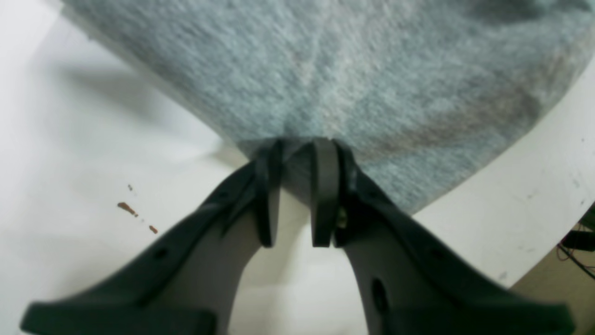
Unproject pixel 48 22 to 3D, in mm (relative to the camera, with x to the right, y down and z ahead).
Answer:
(-104, -61, 101)

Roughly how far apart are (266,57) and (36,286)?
0.181 meters

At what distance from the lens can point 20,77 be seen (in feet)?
0.351

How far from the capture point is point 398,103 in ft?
0.372

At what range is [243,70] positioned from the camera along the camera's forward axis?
104 millimetres

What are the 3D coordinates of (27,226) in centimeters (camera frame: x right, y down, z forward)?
(-14.4, 3.0, 12.9)

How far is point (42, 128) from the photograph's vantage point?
0.374 ft

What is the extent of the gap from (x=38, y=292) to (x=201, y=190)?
120 millimetres

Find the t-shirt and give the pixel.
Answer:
(325, 70)

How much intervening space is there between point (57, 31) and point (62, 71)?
0.051 ft

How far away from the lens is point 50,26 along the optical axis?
0.332 ft

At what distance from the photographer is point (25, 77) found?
0.351 feet

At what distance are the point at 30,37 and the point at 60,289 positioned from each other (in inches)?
5.16

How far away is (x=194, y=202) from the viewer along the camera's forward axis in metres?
0.126

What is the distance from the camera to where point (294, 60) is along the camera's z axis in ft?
0.340
